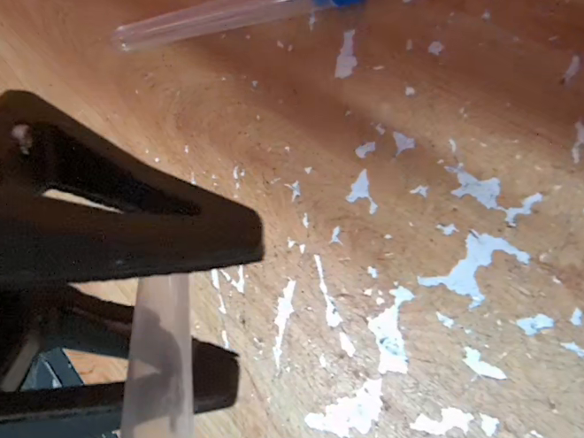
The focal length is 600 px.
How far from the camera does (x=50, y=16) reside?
0.39 m

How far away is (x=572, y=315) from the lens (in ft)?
0.70

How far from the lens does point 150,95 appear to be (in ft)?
1.08

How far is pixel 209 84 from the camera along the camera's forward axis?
12.02 inches

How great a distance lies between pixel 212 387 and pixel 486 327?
0.353 feet

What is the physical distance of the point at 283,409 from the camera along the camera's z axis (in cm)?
27.1

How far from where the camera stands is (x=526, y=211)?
224mm

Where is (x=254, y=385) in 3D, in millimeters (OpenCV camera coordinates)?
(-20, 71, 280)

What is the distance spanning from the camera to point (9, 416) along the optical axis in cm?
13.8

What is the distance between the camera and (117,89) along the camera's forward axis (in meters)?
0.35

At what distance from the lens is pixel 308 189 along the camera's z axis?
270 mm

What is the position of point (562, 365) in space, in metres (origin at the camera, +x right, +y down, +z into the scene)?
(0.081, 0.043, 0.216)

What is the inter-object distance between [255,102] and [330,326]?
0.341 ft

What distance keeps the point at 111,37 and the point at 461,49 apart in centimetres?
21.3

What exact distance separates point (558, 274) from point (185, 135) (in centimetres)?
18.0

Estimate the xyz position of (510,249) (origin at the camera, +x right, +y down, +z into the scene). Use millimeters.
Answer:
(70, 9, 225)
